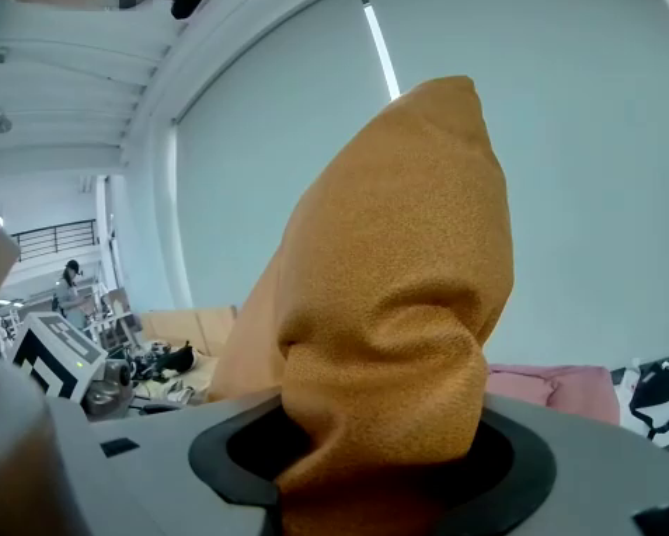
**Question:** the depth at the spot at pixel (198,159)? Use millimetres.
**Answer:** 1285

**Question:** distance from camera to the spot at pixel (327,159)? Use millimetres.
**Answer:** 844

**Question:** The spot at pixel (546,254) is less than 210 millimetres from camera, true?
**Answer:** no

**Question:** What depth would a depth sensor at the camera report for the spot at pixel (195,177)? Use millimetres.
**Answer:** 1317

